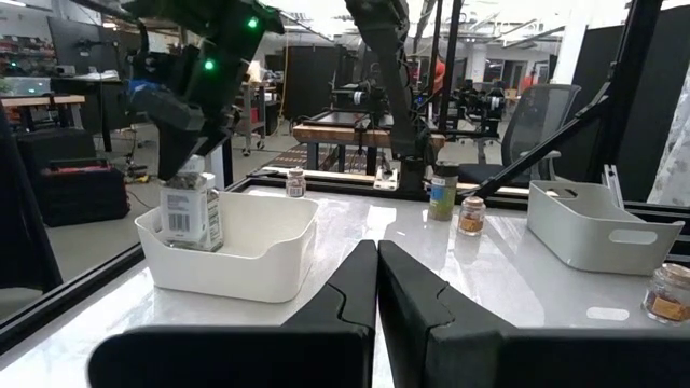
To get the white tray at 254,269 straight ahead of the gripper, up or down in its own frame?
Down.
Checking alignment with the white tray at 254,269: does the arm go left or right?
Left.
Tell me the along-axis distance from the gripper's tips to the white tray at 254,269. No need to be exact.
22 centimetres.
